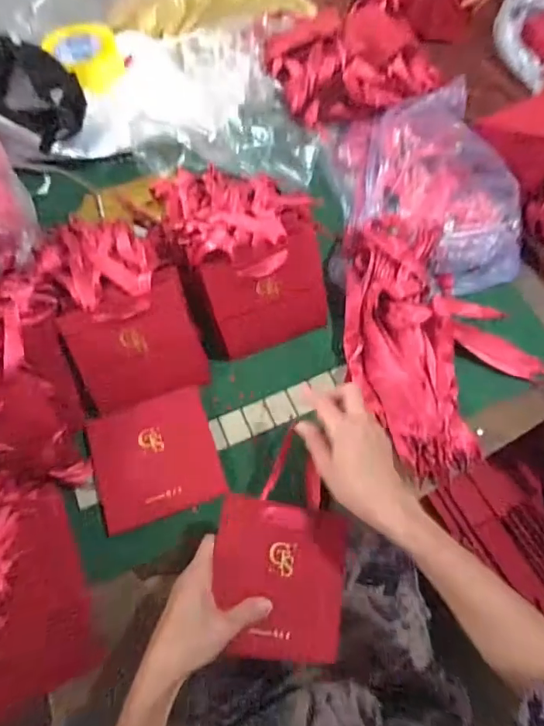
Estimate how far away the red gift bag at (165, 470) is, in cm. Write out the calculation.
Edges: (94, 480), (214, 441)
True size ≈ 14.7 cm
Size in pixels = sqrt((214 - 94)^2 + (480 - 441)^2) = 126 px
Focal length ≈ 470 px
Distance from the camera = focal length * true size / size in pixels = 470 * 14.7 / 126 = 54.8 cm
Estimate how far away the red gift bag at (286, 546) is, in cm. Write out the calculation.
Edges: (291, 428), (272, 659)
True size ≈ 23.4 cm
Size in pixels = sqrt((291 - 272)^2 + (659 - 428)^2) = 232 px
Distance from the camera = focal length * true size / size in pixels = 470 * 23.4 / 232 = 47.4 cm
